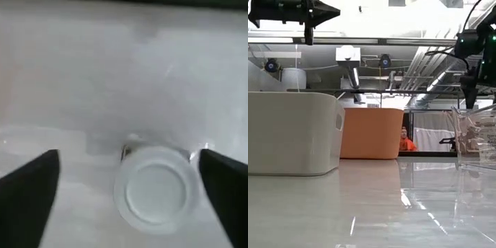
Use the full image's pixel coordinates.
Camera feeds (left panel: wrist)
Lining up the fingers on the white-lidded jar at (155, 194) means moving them 0.02 m right and 0.03 m down.
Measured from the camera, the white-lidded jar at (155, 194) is 0.13 m away.
